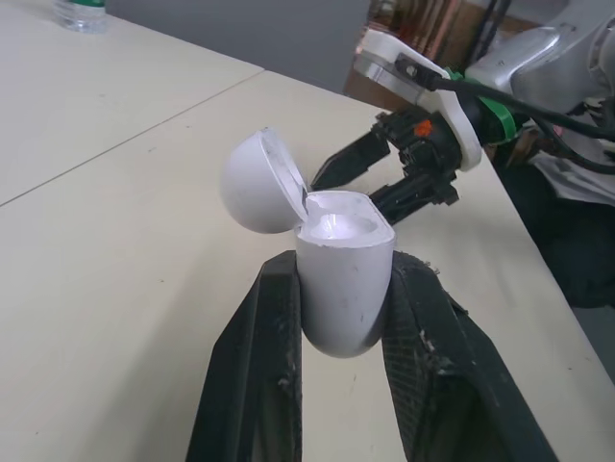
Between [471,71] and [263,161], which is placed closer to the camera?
[263,161]

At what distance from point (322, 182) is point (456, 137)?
97 millimetres

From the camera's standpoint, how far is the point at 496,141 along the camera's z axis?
10.26 inches

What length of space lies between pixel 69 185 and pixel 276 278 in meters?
0.24

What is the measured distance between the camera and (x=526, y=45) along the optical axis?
0.25 metres

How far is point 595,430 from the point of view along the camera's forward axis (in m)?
0.21

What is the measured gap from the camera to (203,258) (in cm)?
23.3

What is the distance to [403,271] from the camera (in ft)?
0.26

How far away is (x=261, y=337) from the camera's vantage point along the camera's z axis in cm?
6.4

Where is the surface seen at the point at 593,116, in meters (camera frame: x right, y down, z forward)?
(0.199, -0.081, 0.262)

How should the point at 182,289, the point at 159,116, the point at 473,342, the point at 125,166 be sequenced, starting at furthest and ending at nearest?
the point at 159,116
the point at 125,166
the point at 182,289
the point at 473,342

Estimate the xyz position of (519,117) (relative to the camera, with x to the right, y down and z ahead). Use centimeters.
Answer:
(14.3, -7.8, 25.4)

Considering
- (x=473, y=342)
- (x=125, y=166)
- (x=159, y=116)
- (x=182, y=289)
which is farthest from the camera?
(x=159, y=116)

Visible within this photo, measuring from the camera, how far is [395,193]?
250mm

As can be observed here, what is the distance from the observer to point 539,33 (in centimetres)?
25.7

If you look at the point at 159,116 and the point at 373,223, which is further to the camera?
the point at 159,116

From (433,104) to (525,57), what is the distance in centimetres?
7.0

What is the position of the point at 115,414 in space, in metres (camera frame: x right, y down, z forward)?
(-0.077, 0.072, 0.149)

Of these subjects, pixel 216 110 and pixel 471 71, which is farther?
pixel 216 110

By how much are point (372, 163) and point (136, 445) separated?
9.23 inches

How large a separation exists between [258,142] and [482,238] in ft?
1.09

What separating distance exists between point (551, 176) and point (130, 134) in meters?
1.03

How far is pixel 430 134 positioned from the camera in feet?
0.82
